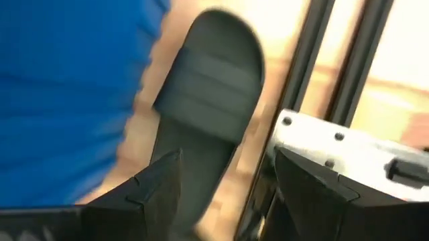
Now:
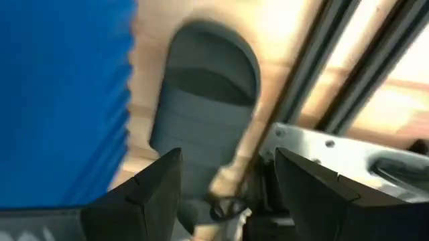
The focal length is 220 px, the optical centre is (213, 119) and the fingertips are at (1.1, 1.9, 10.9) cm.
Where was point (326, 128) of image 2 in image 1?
[331, 121]
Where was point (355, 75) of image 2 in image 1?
[343, 73]
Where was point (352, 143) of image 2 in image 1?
[363, 137]
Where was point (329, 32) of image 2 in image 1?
[315, 28]
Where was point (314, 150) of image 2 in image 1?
[324, 144]
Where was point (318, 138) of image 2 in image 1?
[326, 129]
